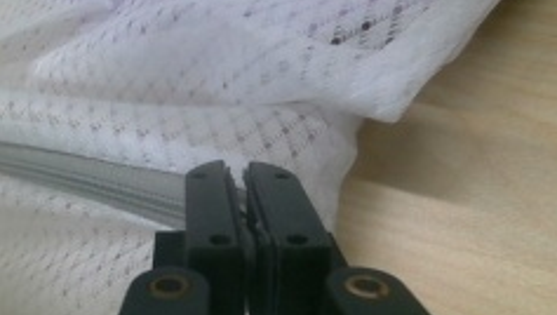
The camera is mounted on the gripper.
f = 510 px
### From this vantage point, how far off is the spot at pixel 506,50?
about 150 millimeters

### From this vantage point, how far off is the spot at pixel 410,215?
about 143 millimeters

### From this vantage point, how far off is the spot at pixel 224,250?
about 73 millimeters

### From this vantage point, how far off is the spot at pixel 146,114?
about 137 millimeters

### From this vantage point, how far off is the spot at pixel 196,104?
about 140 millimeters

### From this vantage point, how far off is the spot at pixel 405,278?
about 137 millimeters

